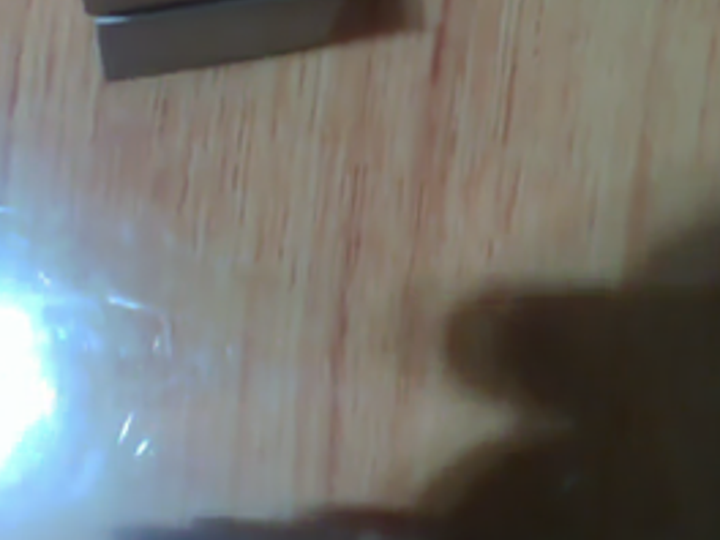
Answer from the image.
[INFO] distance camera to the surface at column 88, row 85: 27.2 cm
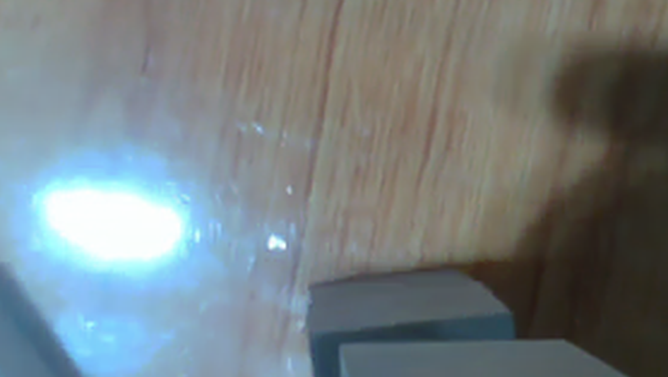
[INFO] distance camera to the surface at column 227, row 186: 36.0 cm
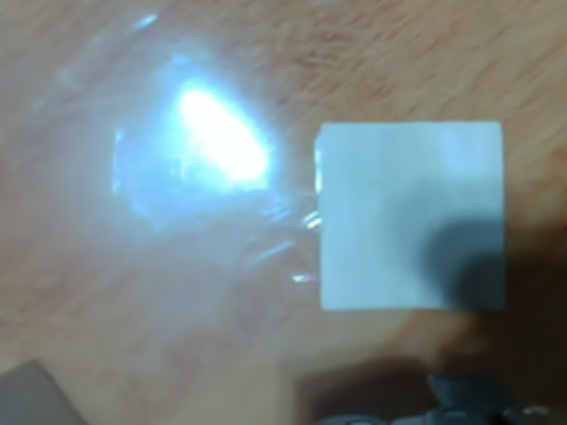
[INFO] distance camera to the surface at column 31, row 377: 28.3 cm
